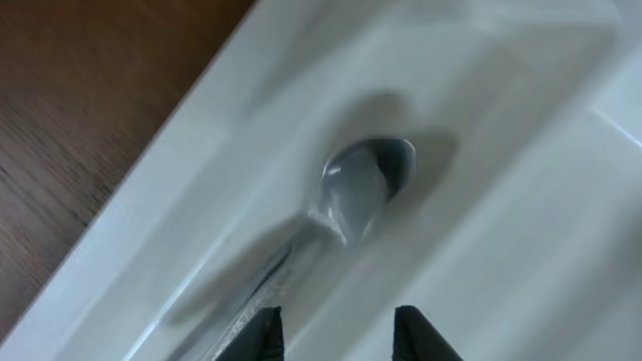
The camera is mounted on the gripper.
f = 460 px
I need the depth offset of the surface at <324, 221> relative to the surface at <267, 351>, please. Report lengths in m.
0.111 m
How far from the camera would you say the surface at <230, 228> is? Report lengths in m.
0.199 m
I want to know how far the surface at <587, 166> is from the camera. Report lengths in m.
0.170 m
0.4 m: is the surface at <604, 130> farther than that from the camera?
No
